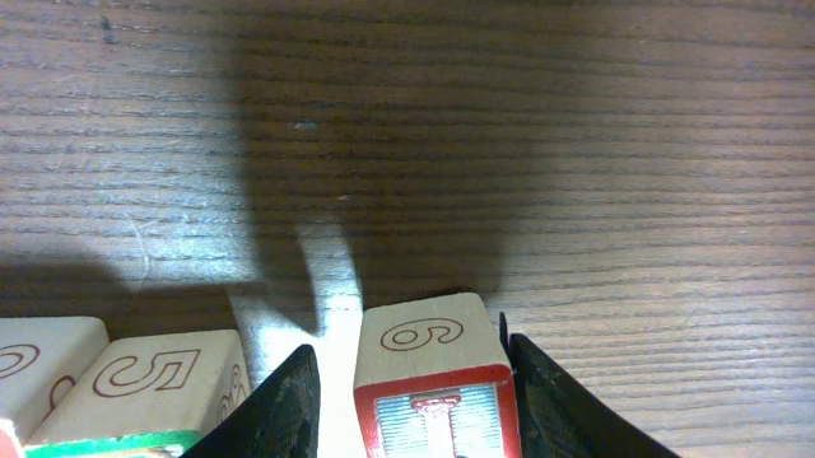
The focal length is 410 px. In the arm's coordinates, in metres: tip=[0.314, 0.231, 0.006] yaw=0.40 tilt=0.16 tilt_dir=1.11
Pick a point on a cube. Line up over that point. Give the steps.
Cube: at (434, 388)
Going straight down, the gripper lands at: (402, 379)
Gap right in the picture: about 0.005 m
Gap up in the picture: about 0.009 m, ignoring height (the point only appears below the landing spot because of the viewpoint)
Picture right, in the arm's axes = (cos(yaw), sin(yaw)) = (cos(0.40), sin(0.40)) = (0.921, 0.389)
Picture up, in the arm's axes = (-sin(yaw), cos(yaw)) = (-0.389, 0.921)
Move = gap right * picture right + gap up * picture up = 0.005 * (0.921, 0.389) + 0.009 * (-0.389, 0.921) = (0.001, 0.010) m
Target = tip + move = (0.314, 0.231) + (0.001, 0.010) = (0.315, 0.241) m
Length of the move = sqrt(0.001^2 + 0.010^2) = 0.010 m
Already lined up (within 0.02 m)? 0.010 < 0.02, so yes
